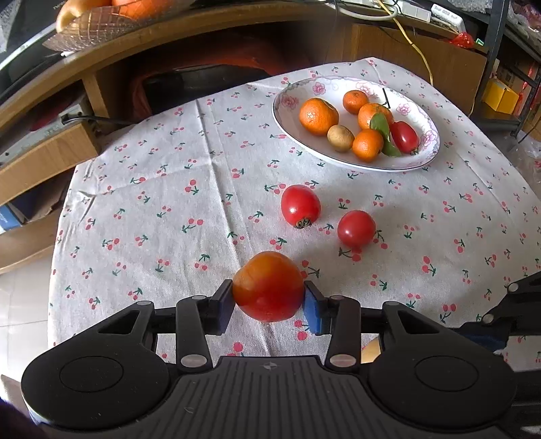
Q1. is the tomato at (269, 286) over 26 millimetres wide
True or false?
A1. true

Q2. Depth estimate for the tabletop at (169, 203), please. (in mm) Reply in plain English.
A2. About 218 millimetres from the camera.

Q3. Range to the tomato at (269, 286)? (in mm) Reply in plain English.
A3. 125 millimetres, roughly.

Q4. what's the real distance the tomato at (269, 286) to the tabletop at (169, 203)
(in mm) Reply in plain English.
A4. Around 141 millimetres, point to point.

